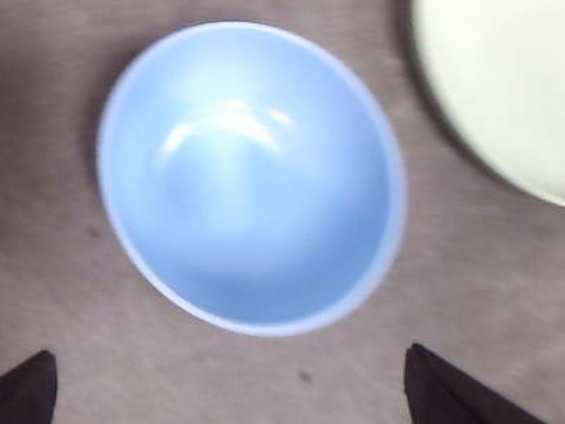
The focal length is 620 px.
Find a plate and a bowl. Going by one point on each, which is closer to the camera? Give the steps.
Plate: at (538, 50), depth ≈ 40.3 cm
Bowl: at (250, 176), depth ≈ 31.3 cm
Depths: 31.3 < 40.3
Closer: bowl
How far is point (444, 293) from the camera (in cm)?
34.6
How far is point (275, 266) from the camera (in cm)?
30.1
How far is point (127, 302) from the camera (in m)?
0.292
